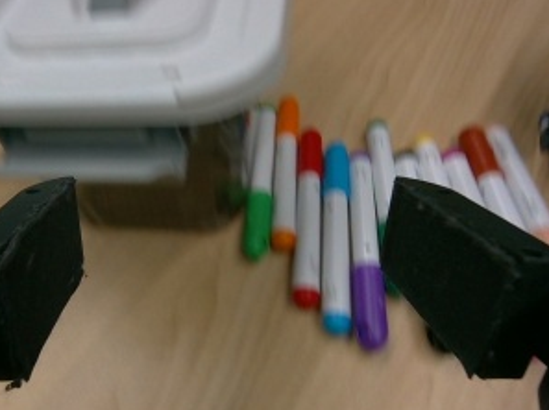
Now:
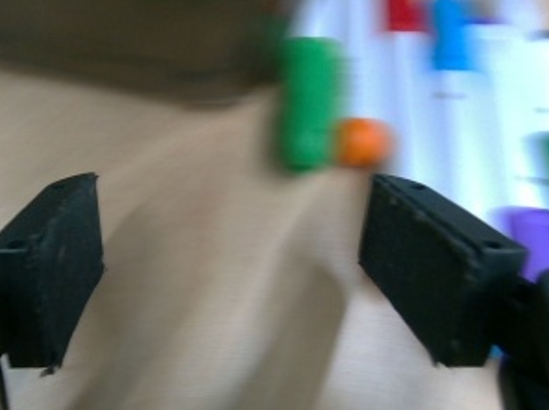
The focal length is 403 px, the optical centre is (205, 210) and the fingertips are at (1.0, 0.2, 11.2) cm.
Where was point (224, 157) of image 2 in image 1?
[222, 256]
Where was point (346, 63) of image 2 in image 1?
[275, 198]
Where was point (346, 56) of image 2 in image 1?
[275, 194]
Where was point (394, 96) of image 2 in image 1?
[298, 213]
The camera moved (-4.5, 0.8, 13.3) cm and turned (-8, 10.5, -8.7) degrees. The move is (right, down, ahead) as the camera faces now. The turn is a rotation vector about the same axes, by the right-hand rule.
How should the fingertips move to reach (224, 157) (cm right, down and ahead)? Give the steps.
In image 1: (222, 256)
Lens distortion: small
Corrected for the turn = (222, 256) rotated by (8, -10.5, 8.7) degrees = (145, 196)
Disparity in x = 145 - 224 = -79 px
Pixels from centre = 145 - 205 = -60 px
Depth = (focal length · move right - pixels from centre · move ahead) / disparity = (403 · (-4.5) - (-60) · 13.3) / (-79) = (-1813.5 - (-798)) / (-79) = -1015.5 / (-79) = 12.9 cm
Right of the camera = (x - centre x) · depth / focal length = (224 - 205) · 12.9 / 403 = 0.6 cm
Down from the camera = (y - centre y) · depth / focal length = (157 - 210) · 12.9 / 403 = -1.7 cm
Offset = (right, down, depth) - fingertips = (0.6, -1.7, 12.9) - (1.0, 0.2, 11.2) = (-0.4, -1.9, 1.7) cm
Would the fingertips close on that exact spot? no
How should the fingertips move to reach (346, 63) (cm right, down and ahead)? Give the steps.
In image 1: (275, 198)
Lens distortion: small
Corrected for the turn = (275, 198) rotated by (8, -10.5, 8.7) degrees = (206, 147)
Disparity in x = 206 - 346 = -140 px
Pixels from centre = 206 - 205 = 1 px
Depth = (focal length · move right - pixels from centre · move ahead) / disparity = (403 · (-4.5) - 1 · 13.3) / (-140) = (-1813.5 - 13.3) / (-140) = -1826.8 / (-140) = 13.0 cm
Right of the camera = (x - centre x) · depth / focal length = (346 - 205) · 13.0 / 403 = 4.5 cm
Down from the camera = (y - centre y) · depth / focal length = (63 - 210) · 13.0 / 403 = -4.7 cm
Offset = (right, down, depth) - fingertips = (4.5, -4.7, 13.0) - (1.0, 0.2, 11.2) = (3.5, -4.9, 1.8) cm
Would the fingertips close on that exact spot? no
